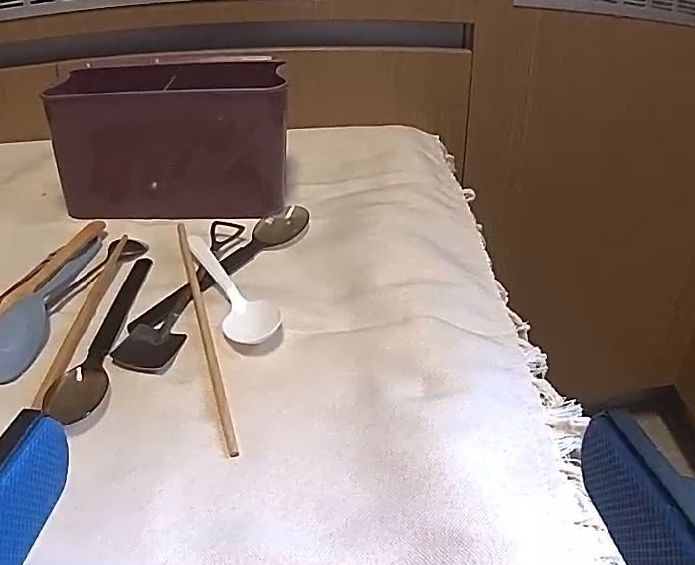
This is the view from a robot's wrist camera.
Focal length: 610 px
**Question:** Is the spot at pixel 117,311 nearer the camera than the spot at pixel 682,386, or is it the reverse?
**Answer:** The spot at pixel 117,311.

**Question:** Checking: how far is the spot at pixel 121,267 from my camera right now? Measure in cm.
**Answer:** 40.1 centimeters.

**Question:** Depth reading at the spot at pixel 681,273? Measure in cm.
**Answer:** 77.3 centimeters.

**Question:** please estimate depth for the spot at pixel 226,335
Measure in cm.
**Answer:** 33.8 centimeters.

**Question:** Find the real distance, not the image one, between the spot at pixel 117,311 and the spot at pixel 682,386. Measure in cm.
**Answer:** 86.9 centimeters.

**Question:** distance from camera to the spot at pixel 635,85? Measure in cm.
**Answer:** 62.6 centimeters.

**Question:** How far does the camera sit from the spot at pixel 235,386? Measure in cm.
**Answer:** 31.1 centimeters.

